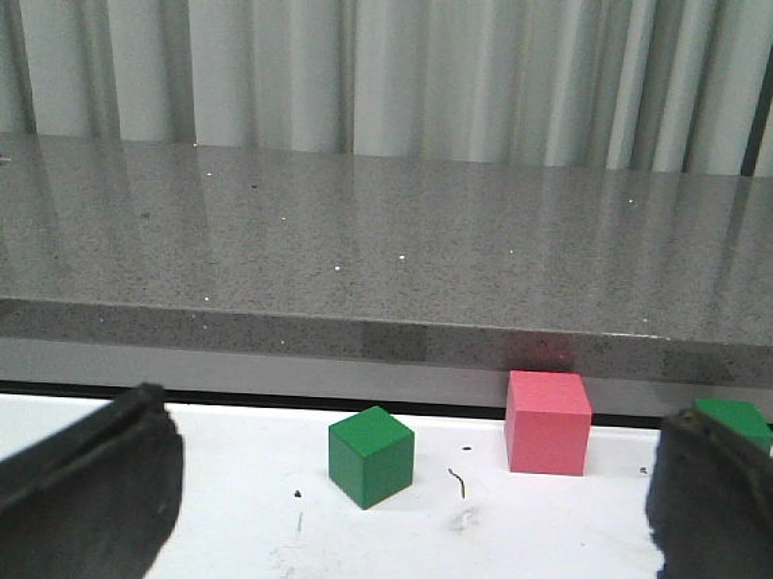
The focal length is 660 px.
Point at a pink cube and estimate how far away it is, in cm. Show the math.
Position in the image: (548, 411)
Edge pixels: (545, 473), (551, 374)
Apparent span = √((551 − 545)² + (473 − 374)²) = 99 px
Real span ≈ 8.1 cm
Distance from the camera = focal length × real span ÷ apparent span = 660 × 8.1 ÷ 99 = 54.0 cm
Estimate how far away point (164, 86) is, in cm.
112.1
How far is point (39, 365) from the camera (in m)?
0.599
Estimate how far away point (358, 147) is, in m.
1.173
